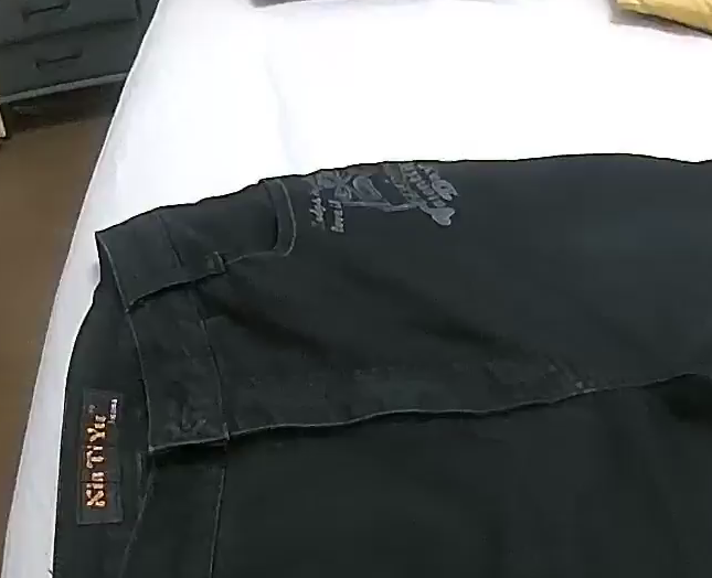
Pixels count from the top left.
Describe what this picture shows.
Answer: A pair of dark trousers with a printed design near the pocket lies on a white bed, with a grey piece of furniture with drawers in the background.
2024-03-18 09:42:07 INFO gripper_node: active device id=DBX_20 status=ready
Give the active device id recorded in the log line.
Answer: DBX_20
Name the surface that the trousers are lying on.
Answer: a white bed
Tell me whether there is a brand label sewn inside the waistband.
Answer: Yes, there is a label inside the waistband.
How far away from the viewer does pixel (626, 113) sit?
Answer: Around 64.7 cm.
